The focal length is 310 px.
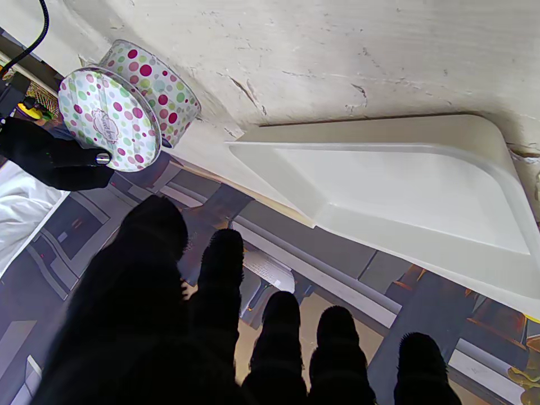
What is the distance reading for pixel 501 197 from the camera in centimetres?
23.1

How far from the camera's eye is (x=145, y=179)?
95.0cm

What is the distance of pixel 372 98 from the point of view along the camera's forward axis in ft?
0.71

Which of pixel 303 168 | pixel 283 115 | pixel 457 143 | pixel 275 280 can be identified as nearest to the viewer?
pixel 457 143

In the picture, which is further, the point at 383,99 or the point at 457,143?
the point at 383,99

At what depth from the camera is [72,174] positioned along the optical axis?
1.385 feet

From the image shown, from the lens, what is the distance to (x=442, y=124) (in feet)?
0.57

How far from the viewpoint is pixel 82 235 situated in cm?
94.7

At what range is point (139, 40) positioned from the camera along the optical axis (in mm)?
354

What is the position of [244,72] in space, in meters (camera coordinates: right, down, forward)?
(-0.023, -0.119, 0.286)

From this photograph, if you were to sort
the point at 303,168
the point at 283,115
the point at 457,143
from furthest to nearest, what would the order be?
the point at 303,168, the point at 283,115, the point at 457,143

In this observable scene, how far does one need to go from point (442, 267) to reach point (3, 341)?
3.768 feet

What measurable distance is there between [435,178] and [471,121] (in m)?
0.10

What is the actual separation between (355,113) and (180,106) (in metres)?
0.24

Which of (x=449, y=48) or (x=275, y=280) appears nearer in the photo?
(x=449, y=48)

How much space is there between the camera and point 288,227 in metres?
0.66

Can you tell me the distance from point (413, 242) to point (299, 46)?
260mm

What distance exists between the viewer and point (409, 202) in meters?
0.32

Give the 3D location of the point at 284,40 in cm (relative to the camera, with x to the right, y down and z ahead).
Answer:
(1.0, -11.3, 21.7)

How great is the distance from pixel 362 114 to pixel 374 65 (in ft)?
0.17

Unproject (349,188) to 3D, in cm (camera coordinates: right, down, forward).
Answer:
(9.8, -1.7, 38.2)

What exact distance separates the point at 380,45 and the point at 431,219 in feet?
0.70

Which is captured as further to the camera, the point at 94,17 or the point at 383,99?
the point at 94,17
